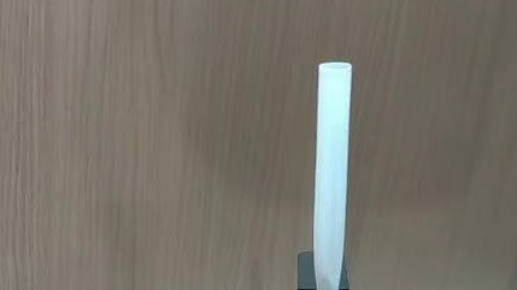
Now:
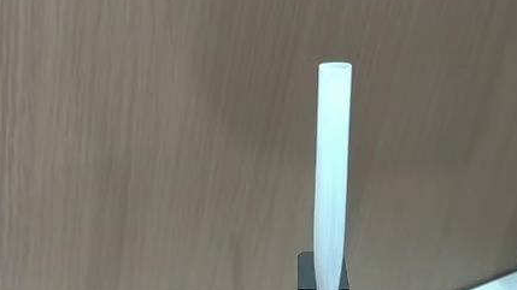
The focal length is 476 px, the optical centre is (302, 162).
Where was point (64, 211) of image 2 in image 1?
[79, 272]
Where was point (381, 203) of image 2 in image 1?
[381, 238]
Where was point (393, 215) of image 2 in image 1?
[394, 249]
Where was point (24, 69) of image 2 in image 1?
[39, 153]
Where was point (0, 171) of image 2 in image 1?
[22, 242]
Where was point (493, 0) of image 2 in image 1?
[477, 38]
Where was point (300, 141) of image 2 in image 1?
[295, 189]
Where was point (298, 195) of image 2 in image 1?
[297, 238]
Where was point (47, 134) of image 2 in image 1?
[61, 206]
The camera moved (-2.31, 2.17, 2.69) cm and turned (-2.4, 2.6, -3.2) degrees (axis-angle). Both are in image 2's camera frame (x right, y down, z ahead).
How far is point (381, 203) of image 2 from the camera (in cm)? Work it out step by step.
Same point in image 1: (381, 238)
Lens distortion: small
Without the rotation = (381, 238) rotated by (2.4, -2.6, 3.2) degrees = (355, 221)
Disparity in x = 355 - 381 = -26 px
Pixels from centre = 355 - 302 = 53 px
Depth = (focal length · move right - pixels from centre · move ahead) / disparity = (476 · (-2.31) - 53 · 2.69) / (-26) = (-1099.56 - 142.57) / (-26) = -1242.13 / (-26) = 47.8 cm
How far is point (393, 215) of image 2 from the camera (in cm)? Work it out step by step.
Same point in image 1: (394, 249)
Lens distortion: small
Without the rotation = (394, 249) rotated by (2.4, -2.6, 3.2) degrees = (367, 232)
Disparity in x = 367 - 393 = -26 px
Pixels from centre = 367 - 302 = 65 px
Depth = (focal length · move right - pixels from centre · move ahead) / disparity = (476 · (-2.31) - 65 · 2.69) / (-26) = (-1099.56 - 174.85) / (-26) = -1274.41 / (-26) = 49.0 cm
